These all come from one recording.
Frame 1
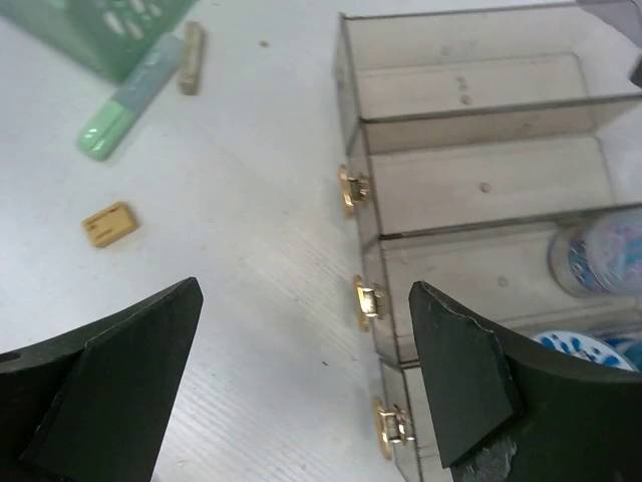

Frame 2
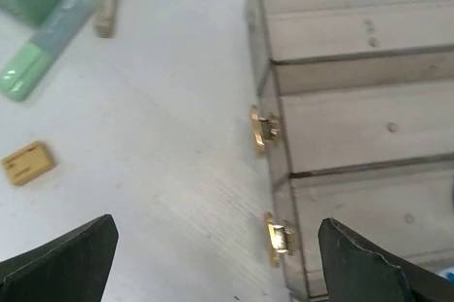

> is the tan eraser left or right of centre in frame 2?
left
